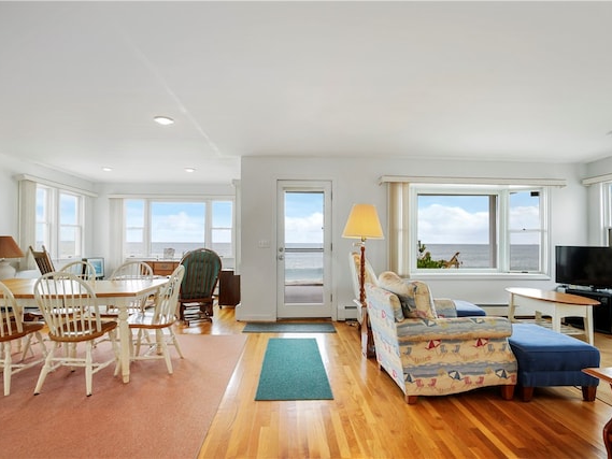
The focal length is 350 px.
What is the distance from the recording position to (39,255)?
4.95 m

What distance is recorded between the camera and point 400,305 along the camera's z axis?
2.49 meters

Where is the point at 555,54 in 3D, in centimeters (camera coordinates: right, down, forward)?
(156, -110, 219)

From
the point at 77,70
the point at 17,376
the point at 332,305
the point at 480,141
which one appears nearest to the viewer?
the point at 77,70

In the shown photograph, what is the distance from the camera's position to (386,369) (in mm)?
2855

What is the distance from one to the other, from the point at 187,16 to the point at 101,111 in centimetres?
187

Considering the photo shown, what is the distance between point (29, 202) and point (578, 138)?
24.2 ft

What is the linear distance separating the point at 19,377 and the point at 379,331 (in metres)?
3.01

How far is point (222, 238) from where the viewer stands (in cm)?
763

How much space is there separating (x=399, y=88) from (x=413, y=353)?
77.8 inches

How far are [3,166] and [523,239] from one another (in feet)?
25.1

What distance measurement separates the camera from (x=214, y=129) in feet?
12.3

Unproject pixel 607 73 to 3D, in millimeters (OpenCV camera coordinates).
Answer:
(2120, -1098, 2466)

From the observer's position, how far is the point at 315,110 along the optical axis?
3.17m

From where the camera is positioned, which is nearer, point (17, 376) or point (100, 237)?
point (17, 376)

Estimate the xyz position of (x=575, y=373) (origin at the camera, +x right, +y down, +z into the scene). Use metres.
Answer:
(1.92, 1.02, 2.48)

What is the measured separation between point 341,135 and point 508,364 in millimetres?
2724

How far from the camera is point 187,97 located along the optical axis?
288 centimetres

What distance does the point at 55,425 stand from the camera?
215 cm

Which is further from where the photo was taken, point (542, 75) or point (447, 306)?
point (447, 306)

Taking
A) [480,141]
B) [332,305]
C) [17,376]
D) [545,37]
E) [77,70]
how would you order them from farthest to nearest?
[332,305] → [480,141] → [17,376] → [77,70] → [545,37]

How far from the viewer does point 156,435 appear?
6.71 ft

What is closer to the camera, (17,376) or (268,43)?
(268,43)
